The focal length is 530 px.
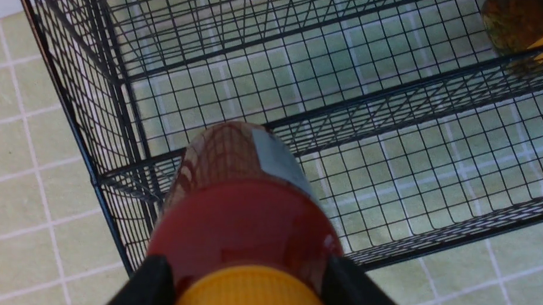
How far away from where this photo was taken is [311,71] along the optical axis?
1.242 feet

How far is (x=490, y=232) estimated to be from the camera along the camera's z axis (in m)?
0.26

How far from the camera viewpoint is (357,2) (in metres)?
0.39

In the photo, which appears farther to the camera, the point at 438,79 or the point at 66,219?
the point at 66,219

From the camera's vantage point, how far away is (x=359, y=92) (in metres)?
0.38

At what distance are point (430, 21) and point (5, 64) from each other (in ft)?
0.99

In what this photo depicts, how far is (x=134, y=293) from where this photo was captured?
0.09 metres

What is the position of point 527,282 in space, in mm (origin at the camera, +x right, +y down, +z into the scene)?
(171, 87, 368)

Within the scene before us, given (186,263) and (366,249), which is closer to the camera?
(186,263)

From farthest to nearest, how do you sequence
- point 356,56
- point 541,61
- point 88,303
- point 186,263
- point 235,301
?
1. point 356,56
2. point 88,303
3. point 541,61
4. point 186,263
5. point 235,301

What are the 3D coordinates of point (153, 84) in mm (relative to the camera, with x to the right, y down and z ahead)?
(-82, -48, 367)

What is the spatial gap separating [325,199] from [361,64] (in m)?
0.10

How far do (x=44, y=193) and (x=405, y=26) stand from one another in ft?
0.91

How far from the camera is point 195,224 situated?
0.373 feet

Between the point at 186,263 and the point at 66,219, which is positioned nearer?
the point at 186,263

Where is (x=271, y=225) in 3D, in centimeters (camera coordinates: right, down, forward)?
(0.0, 1.5, 11.3)

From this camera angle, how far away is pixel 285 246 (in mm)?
112

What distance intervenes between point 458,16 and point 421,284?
0.19 metres

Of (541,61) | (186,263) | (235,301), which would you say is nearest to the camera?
(235,301)

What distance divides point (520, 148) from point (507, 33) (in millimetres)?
82

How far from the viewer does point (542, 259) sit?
37.1 centimetres

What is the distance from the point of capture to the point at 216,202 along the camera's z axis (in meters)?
0.12

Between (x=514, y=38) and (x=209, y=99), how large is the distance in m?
0.20
